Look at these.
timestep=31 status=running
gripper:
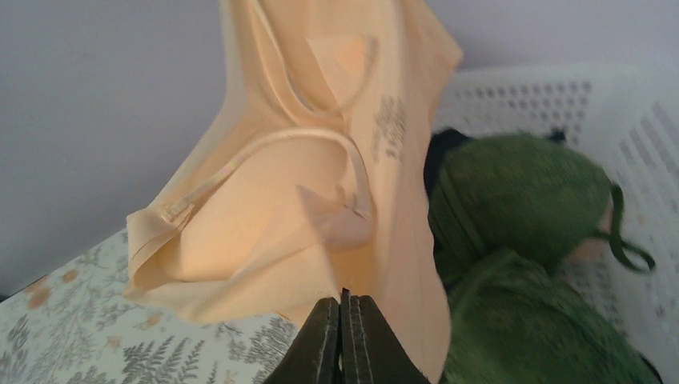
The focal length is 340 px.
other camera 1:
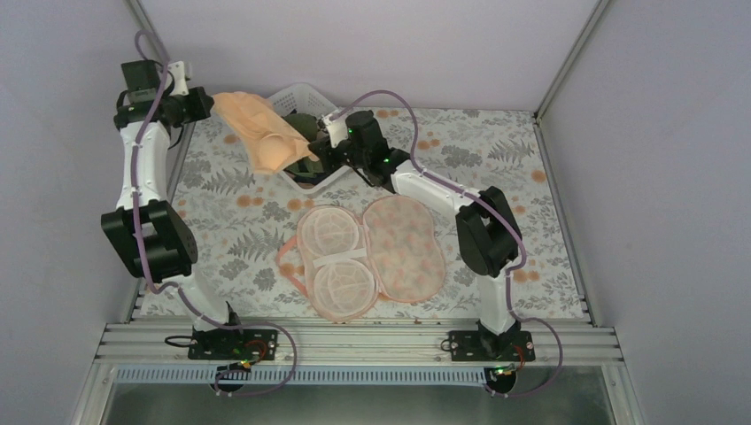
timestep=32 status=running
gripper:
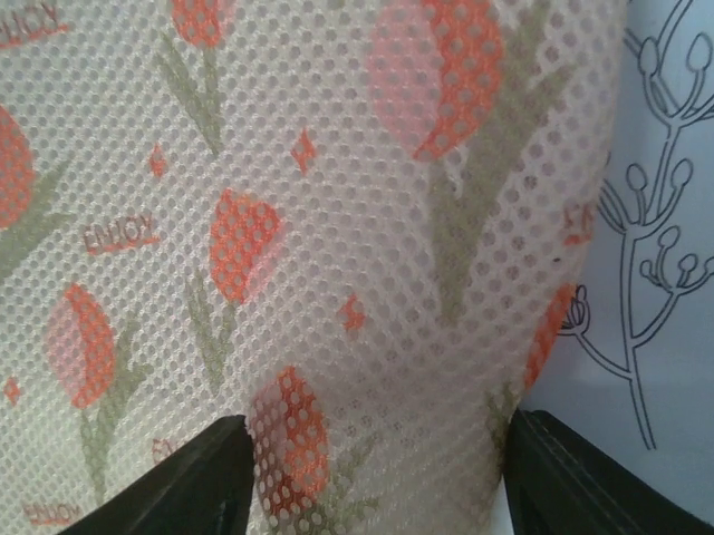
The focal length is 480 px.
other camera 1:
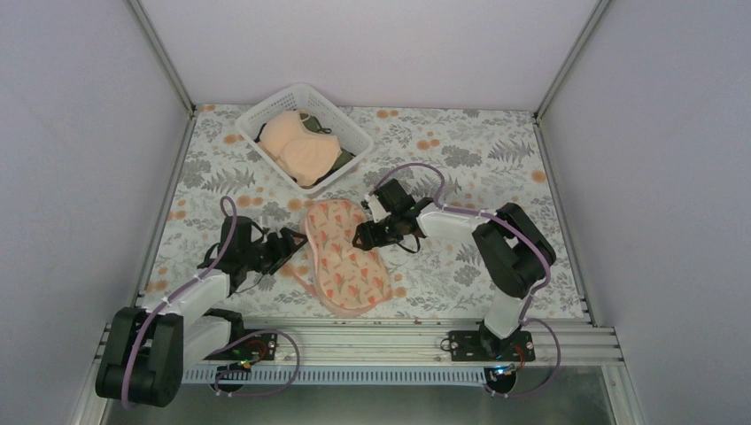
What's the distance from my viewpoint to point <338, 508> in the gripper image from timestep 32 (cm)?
9.5 cm.
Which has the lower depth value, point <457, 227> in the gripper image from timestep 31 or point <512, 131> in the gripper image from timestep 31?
Point <457, 227> in the gripper image from timestep 31.
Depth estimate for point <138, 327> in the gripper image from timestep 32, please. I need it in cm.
11.0 cm.
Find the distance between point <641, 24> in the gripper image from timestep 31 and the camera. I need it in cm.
29.6 cm.
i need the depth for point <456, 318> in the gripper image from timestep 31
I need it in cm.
21.7 cm.
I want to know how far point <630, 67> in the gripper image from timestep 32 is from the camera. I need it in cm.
8.1 cm.
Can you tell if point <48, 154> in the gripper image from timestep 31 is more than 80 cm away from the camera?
No.
